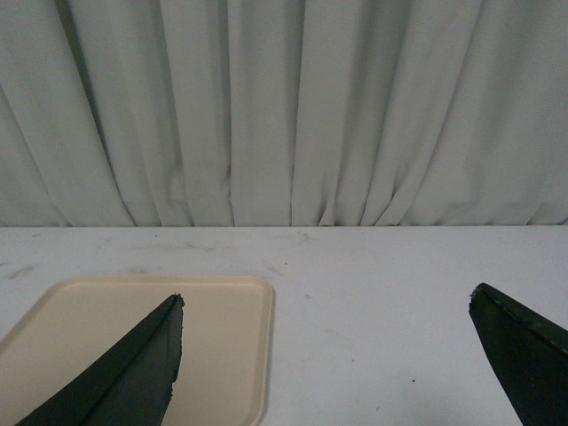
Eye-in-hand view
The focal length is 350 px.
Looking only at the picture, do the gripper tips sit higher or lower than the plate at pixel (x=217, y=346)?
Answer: higher
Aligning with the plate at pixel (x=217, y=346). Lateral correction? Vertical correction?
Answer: left by 8.5 centimeters and down by 26.2 centimeters
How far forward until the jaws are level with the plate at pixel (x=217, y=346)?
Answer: about 20.0 centimeters
